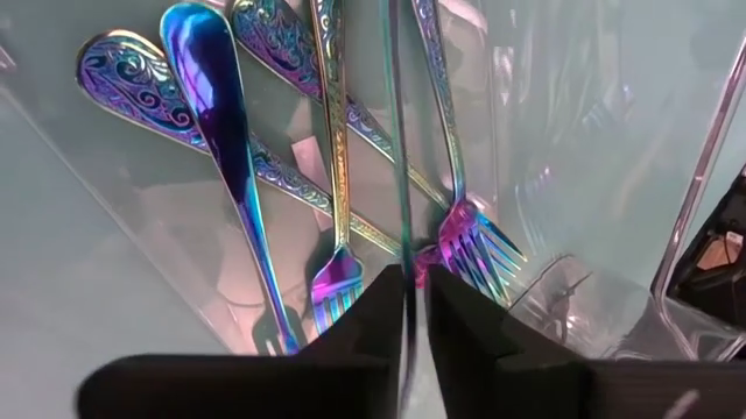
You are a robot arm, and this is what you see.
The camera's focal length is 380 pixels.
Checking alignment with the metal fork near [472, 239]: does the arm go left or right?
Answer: Right
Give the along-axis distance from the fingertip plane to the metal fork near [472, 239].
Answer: 8.4 centimeters
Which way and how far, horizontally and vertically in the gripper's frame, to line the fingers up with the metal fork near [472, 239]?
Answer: Right by 4.0 centimeters, then down by 2.4 centimeters
